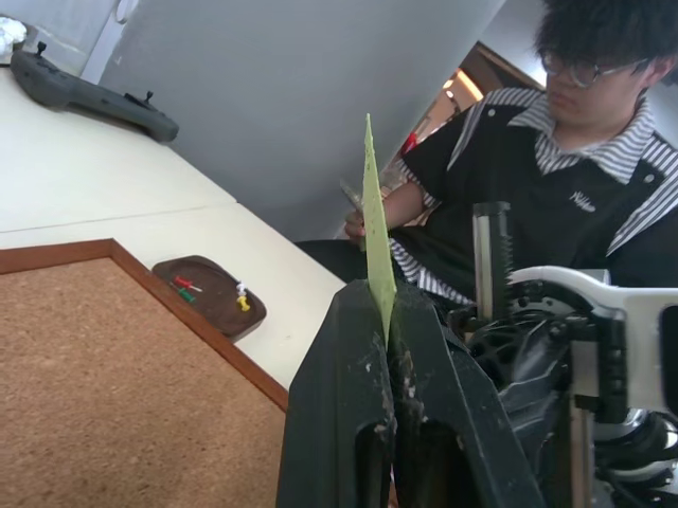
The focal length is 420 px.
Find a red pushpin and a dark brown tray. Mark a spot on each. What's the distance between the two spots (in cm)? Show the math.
Red pushpin: pixel (182, 283), depth ≈ 33.8 cm
Dark brown tray: pixel (217, 304), depth ≈ 34.6 cm
Gap across the image ≈ 3.2 cm
Depth gap = 34.6 − 33.8 = 0.8 cm
Distance = √(gap across the image² + depth gap²) = √(3.2² + 0.8²) = 3.3 cm
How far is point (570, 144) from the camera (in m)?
0.801
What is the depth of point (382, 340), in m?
0.071
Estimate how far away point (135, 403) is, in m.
0.213
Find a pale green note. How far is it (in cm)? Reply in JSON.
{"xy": [385, 267], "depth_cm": 8.4}
